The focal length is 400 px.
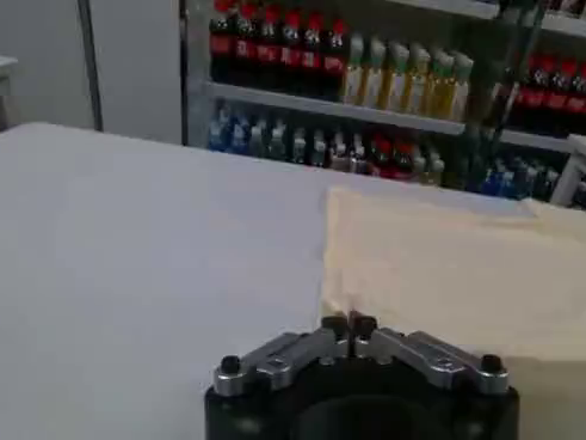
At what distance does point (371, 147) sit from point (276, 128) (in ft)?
1.13

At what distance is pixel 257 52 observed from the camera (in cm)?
124.3

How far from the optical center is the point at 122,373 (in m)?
0.27

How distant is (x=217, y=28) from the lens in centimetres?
123.2

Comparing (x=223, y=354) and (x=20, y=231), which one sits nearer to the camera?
(x=223, y=354)

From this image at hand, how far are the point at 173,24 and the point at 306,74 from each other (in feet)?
2.75

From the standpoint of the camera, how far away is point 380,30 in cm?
146.0

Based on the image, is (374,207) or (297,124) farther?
(297,124)

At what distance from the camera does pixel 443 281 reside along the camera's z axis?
403 mm

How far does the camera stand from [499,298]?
1.278ft

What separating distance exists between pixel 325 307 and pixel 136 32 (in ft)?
6.08

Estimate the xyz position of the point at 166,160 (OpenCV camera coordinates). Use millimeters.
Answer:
(-179, -84, 580)

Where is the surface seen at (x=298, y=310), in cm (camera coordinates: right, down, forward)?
(0.6, 7.9, 34.5)

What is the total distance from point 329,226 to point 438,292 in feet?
0.48

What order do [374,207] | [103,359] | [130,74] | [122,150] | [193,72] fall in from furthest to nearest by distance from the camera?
[130,74] → [193,72] → [122,150] → [374,207] → [103,359]

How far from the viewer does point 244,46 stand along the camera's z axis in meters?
1.24

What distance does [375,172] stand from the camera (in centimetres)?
137.8
